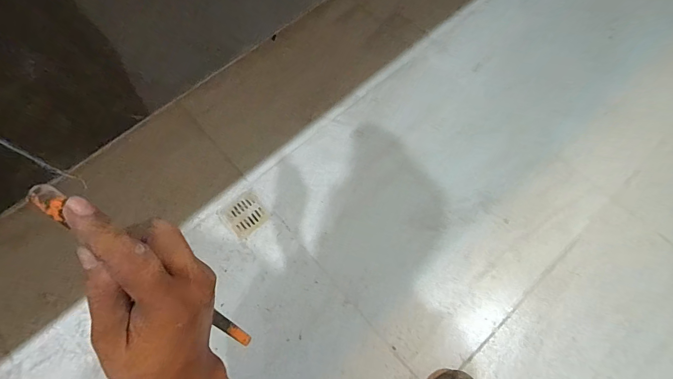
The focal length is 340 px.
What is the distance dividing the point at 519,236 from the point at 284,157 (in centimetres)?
57.0

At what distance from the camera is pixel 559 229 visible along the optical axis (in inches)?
29.72

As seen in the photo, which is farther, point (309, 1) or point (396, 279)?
point (309, 1)

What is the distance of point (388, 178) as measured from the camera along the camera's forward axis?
0.82m

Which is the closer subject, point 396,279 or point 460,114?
point 396,279

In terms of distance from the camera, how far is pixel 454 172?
0.82 m

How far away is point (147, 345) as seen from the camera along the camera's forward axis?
20.1 centimetres

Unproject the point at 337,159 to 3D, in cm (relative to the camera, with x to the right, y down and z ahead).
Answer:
(0.2, -7.5, 84.9)

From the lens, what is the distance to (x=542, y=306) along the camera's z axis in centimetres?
70.1

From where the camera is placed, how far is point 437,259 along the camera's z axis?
741 millimetres

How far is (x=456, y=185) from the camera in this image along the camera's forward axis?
0.81 metres

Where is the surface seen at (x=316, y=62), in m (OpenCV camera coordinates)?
(-0.055, -0.349, 0.943)

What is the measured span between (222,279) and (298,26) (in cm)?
70.4

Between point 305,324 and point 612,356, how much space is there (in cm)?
60.1

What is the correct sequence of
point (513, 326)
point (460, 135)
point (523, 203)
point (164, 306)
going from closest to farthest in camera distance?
point (164, 306)
point (513, 326)
point (523, 203)
point (460, 135)

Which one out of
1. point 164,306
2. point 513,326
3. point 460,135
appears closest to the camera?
point 164,306

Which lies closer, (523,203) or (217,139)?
(523,203)

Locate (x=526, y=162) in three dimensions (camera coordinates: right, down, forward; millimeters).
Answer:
(443, -63, 798)

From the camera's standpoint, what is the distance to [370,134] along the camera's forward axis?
2.839 feet

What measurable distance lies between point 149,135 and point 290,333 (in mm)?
591

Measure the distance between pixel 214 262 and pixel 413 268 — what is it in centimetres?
43.5

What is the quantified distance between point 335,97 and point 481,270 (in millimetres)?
556

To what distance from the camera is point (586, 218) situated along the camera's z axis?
745 millimetres
